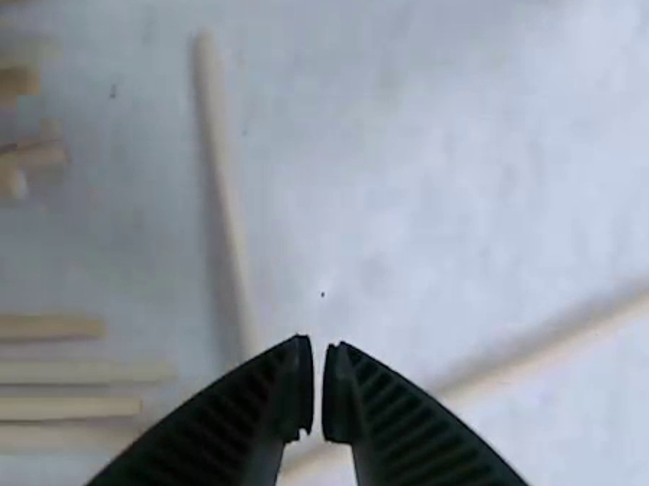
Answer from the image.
the spot at 580,335 to the spot at 393,382 straight line (millimetres): 62
the spot at 580,335 observed depth (millimetres): 153
distance from camera to the spot at 51,196 (millimetres): 152
depth reading for the spot at 607,302 (millimetres): 154
nearest to cam (the spot at 393,382|the spot at 542,480): spot at 393,382
camera depth of the spot at 136,46 (millimetres): 154
the spot at 405,221 z distance from camera (millimetres): 154
